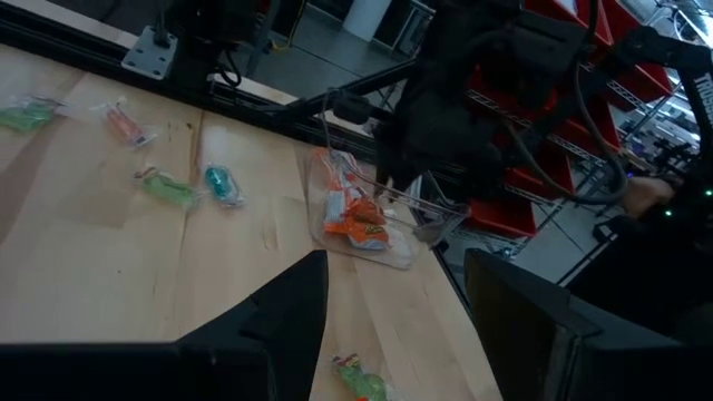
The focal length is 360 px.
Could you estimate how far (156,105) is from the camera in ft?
1.54

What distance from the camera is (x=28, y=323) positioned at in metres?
0.22

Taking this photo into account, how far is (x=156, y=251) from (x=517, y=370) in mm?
305

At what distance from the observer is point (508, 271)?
8.6 cm

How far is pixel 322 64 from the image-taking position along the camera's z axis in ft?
12.47

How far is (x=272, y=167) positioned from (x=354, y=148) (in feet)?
0.64

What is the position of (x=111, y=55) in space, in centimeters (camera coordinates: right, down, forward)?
(-33.2, -20.0, 48.1)

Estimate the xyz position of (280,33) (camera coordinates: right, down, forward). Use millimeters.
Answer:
(-787, -1702, 3599)

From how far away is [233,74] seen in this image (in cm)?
54.3

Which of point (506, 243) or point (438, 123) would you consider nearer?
point (438, 123)

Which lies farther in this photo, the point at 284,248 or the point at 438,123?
the point at 284,248

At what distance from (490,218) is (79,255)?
2062 millimetres

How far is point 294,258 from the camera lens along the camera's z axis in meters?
0.38

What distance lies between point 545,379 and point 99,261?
309 millimetres

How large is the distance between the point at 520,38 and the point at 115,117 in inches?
16.87

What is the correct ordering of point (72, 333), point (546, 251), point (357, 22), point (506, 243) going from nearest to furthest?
point (72, 333)
point (506, 243)
point (546, 251)
point (357, 22)

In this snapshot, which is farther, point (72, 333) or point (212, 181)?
point (212, 181)

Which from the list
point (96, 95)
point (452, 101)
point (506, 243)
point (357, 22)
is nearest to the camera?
point (452, 101)

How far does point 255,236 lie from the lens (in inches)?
14.73

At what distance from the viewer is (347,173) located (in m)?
0.52

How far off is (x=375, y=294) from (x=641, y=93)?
6.125 ft

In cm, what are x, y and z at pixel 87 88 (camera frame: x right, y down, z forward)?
(-32.3, -13.7, 42.5)

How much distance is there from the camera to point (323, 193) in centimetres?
48.5
